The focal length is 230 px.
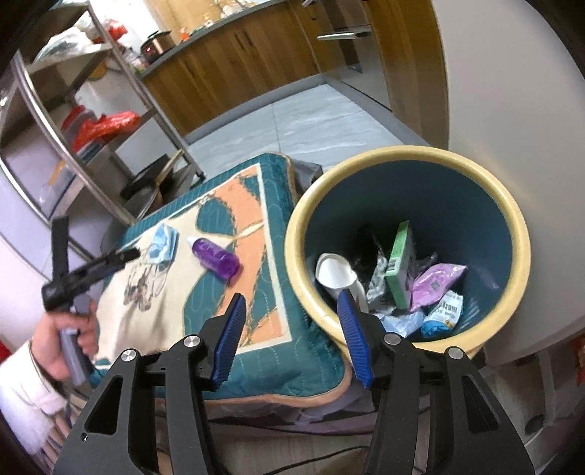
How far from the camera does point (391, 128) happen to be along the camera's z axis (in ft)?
2.28

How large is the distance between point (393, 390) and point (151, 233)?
0.54 meters

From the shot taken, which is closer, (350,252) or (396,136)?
(350,252)

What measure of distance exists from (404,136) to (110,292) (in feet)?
3.09

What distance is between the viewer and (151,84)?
1.13 metres

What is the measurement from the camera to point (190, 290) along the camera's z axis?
289 mm

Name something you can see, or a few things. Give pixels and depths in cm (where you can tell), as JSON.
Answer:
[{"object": "purple spray bottle", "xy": [216, 258], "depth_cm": 25.9}, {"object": "metal rack", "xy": [78, 163]}, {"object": "white wall", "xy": [512, 110]}, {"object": "yellow-rimmed teal bin", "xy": [402, 155], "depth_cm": 25.2}, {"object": "crumpled blue face mask", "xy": [164, 243], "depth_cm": 35.0}, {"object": "green box", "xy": [400, 263], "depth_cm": 26.8}]

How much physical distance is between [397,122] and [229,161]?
0.81 meters

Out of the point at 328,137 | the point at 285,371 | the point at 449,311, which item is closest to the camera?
the point at 285,371

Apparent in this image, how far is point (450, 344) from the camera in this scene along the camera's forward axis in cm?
11.7

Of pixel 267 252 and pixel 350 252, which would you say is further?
pixel 350 252

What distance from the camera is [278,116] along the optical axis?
3.972 feet

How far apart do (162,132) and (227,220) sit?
4.902 ft

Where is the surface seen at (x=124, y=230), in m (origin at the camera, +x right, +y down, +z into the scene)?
(-0.538, -0.038, 0.572)

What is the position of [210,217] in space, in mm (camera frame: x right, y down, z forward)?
(-144, -43, 374)

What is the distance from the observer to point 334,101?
108.5 centimetres

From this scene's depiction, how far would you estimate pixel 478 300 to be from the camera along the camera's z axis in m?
0.21

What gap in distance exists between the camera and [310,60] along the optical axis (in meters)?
1.22
